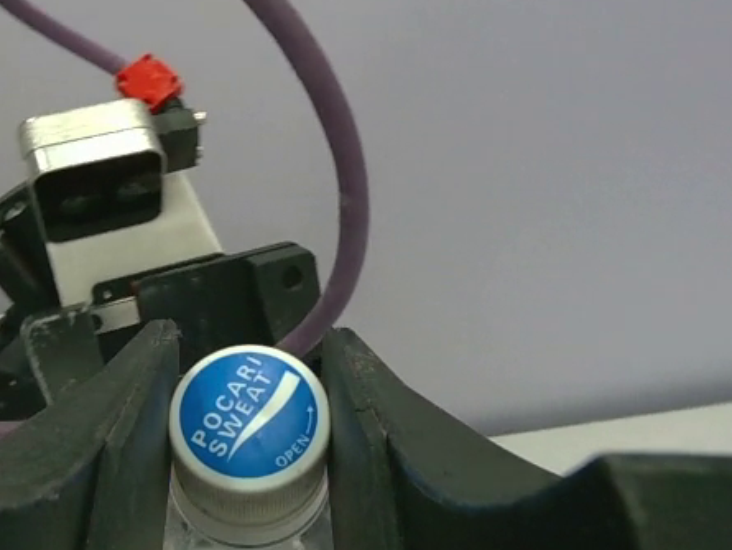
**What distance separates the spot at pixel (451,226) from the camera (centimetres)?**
About 68 cm from the camera.

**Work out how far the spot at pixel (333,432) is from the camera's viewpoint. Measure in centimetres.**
Looks like 12 cm.

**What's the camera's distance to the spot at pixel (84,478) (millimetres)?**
Maybe 71 mm.

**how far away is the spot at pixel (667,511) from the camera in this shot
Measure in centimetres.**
Close to 4 cm.

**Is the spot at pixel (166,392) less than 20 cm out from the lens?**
yes

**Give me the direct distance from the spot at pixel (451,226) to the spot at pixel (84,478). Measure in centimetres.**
approx 62 cm

